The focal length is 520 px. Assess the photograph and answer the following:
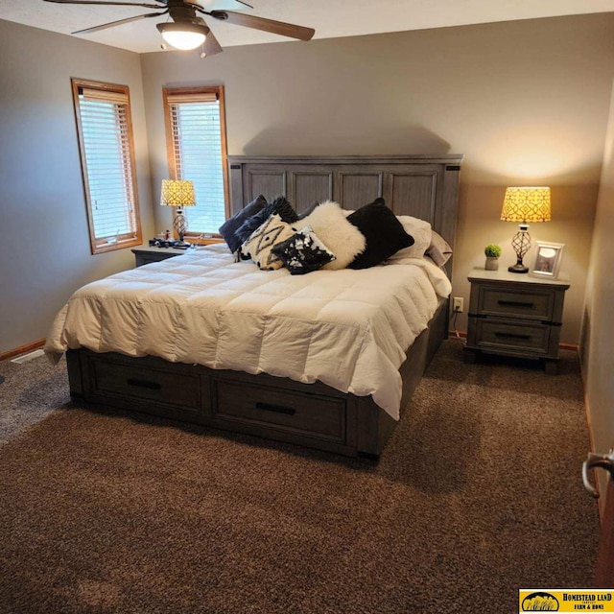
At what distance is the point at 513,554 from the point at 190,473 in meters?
1.47

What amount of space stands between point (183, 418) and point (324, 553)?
51.4 inches

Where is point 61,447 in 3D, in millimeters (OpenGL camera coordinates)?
(-1311, -752, -2770)

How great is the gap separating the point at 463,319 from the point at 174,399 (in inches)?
105

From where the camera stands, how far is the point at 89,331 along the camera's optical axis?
3.04m

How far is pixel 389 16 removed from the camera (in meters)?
3.71

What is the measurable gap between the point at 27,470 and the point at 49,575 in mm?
802

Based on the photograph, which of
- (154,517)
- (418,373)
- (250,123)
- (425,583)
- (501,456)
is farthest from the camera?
(250,123)

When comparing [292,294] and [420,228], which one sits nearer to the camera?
[292,294]

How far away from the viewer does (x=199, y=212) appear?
17.6ft

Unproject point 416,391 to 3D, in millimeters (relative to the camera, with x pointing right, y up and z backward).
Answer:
(729, -564, -3438)

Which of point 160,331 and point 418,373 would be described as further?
point 418,373

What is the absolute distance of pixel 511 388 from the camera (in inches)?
138

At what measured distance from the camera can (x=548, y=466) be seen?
2568 mm

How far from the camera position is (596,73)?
3.67 metres

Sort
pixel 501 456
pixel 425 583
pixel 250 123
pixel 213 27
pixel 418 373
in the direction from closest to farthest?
pixel 425 583, pixel 501 456, pixel 418 373, pixel 213 27, pixel 250 123

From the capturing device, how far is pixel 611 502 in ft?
3.71

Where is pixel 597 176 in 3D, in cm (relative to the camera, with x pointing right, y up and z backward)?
(214, 97, -382)

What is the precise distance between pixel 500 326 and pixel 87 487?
9.45 feet

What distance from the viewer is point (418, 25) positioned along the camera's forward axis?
12.9 feet

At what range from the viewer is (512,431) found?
9.60 feet

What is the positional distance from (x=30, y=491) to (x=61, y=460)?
259 millimetres

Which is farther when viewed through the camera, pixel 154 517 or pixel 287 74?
pixel 287 74
